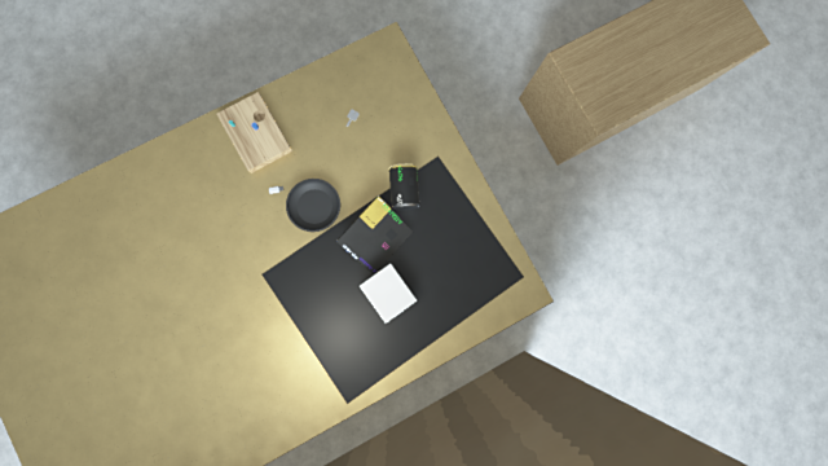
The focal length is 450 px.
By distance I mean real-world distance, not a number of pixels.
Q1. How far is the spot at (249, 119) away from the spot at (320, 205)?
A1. about 0.293 m

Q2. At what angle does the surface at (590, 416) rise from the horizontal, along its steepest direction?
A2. about 90°

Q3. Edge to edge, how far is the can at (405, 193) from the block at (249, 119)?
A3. about 0.267 m

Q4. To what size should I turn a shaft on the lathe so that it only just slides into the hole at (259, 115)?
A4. about 0.031 m

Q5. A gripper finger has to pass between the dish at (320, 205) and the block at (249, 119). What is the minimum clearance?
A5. about 0.092 m

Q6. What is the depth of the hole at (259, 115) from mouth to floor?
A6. about 0.019 m

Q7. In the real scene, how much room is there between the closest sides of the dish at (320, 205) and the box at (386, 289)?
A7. about 0.173 m

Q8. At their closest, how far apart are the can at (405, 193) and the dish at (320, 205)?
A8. about 0.132 m

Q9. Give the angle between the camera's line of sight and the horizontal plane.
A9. about 83°

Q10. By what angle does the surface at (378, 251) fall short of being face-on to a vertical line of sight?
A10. about 30°

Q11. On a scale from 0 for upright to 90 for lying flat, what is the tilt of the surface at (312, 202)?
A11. about 90°

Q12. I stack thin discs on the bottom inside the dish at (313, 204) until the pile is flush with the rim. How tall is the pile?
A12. about 0.022 m

